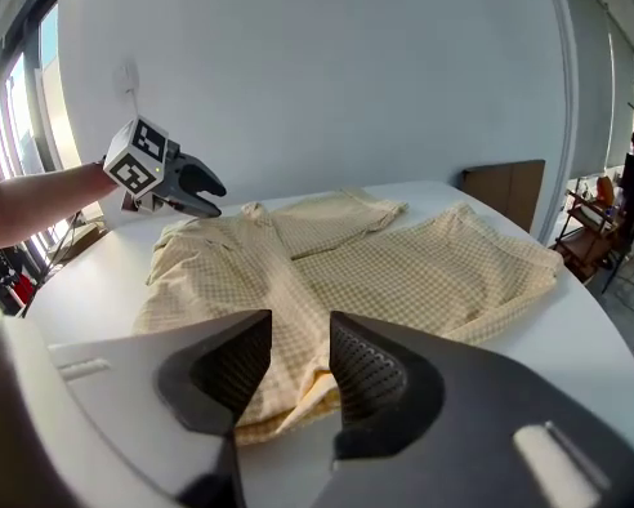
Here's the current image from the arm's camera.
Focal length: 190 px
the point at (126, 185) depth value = 19 cm.
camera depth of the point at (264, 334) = 10 cm.
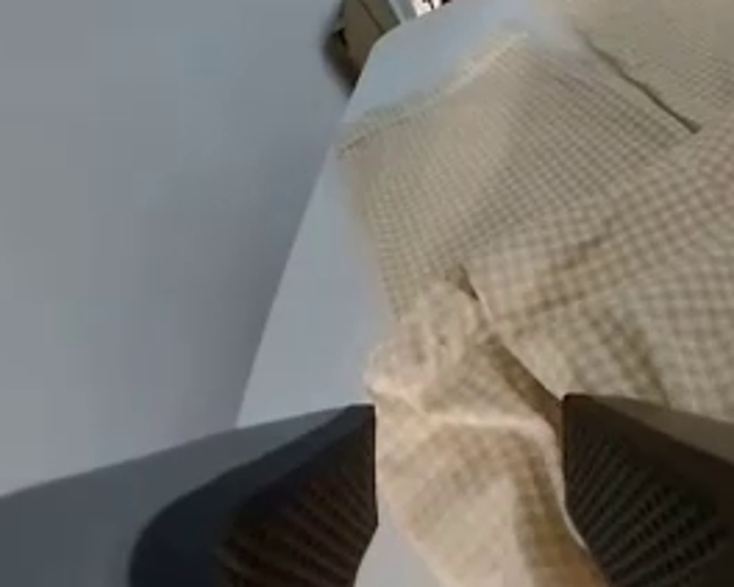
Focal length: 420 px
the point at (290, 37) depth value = 58 cm.
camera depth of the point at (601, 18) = 25 cm.
